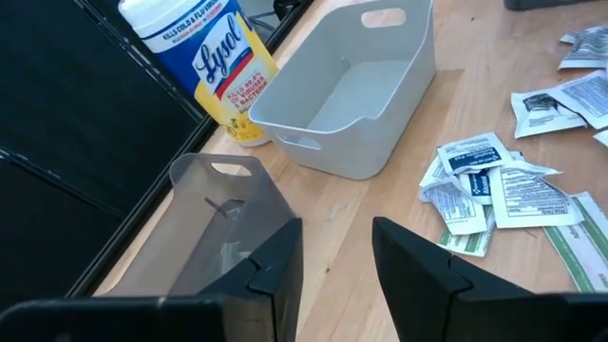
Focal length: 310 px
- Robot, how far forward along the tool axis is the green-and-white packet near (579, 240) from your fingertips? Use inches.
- 3 in
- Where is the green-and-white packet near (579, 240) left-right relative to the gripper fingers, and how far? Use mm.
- Right 166 mm
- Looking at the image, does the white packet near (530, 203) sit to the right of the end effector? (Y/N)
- Y
